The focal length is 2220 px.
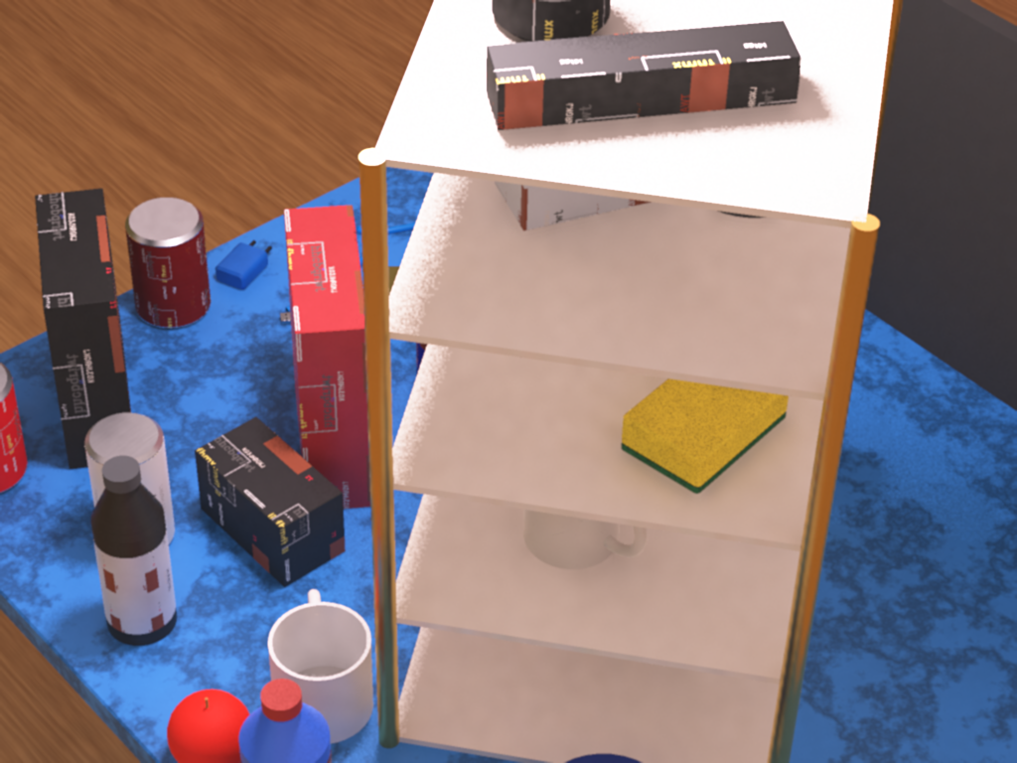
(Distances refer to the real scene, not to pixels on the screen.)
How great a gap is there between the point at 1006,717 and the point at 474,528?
1.542 ft

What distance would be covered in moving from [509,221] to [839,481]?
1.869 ft

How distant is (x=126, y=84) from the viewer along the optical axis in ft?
12.390

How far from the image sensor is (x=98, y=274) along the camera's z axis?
1922mm

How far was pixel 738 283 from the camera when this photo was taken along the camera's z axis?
1.542 m

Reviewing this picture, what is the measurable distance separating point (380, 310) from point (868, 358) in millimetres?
802

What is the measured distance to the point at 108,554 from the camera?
1.796 meters

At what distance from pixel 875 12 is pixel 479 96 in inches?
11.54

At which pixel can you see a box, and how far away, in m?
[270,501], 1.891 m

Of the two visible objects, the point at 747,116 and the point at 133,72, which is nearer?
the point at 747,116

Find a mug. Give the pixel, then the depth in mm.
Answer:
(326, 653), 1839 mm

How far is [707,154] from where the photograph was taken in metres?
1.410

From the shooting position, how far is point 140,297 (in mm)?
2147

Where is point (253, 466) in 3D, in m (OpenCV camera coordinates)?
(-0.221, 0.074, 1.921)

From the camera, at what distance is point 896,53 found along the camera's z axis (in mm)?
2012

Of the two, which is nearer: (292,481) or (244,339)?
(292,481)

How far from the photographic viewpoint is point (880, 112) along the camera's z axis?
1.665 meters

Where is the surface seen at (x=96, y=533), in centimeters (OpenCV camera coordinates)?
(-33.2, 12.2, 178.9)

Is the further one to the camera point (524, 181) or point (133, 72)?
point (133, 72)
